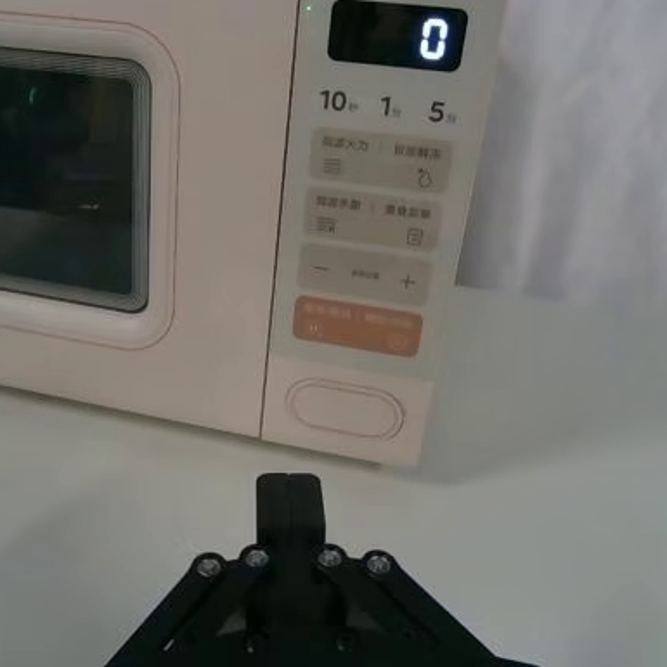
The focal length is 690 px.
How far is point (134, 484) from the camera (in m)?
0.34
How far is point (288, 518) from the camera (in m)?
0.15
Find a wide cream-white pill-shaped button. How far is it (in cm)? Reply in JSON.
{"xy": [326, 406], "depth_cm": 33.6}
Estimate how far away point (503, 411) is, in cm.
41.8
